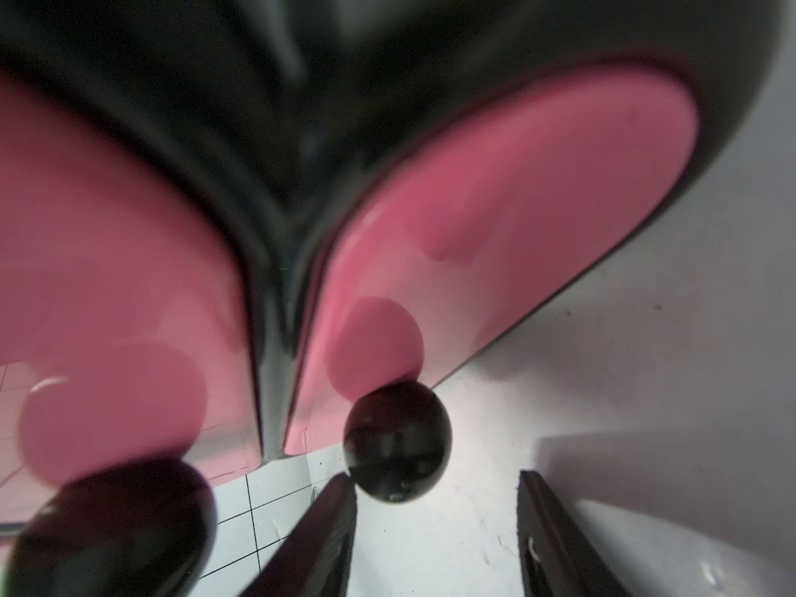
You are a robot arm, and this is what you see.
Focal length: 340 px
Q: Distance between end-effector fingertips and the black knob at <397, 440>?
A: It measures 2.3 centimeters.
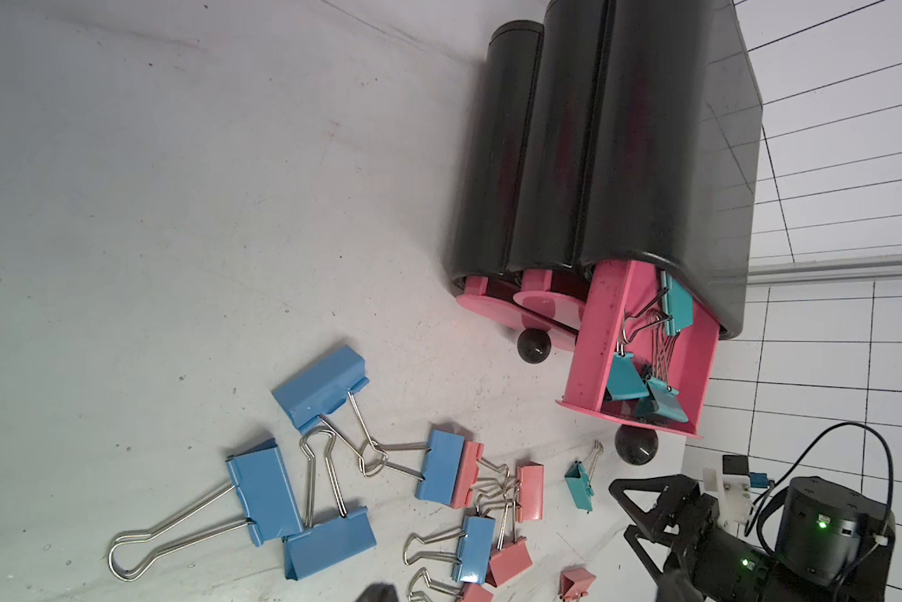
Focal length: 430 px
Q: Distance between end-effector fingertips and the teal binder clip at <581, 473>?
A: It measures 42.1 centimeters.
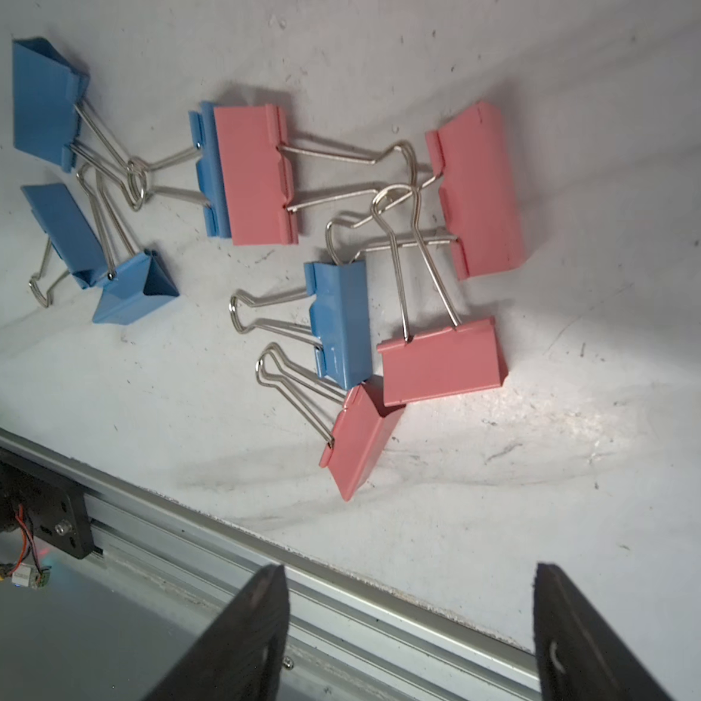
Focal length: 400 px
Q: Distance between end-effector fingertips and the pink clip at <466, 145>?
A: It measures 12.3 centimeters.
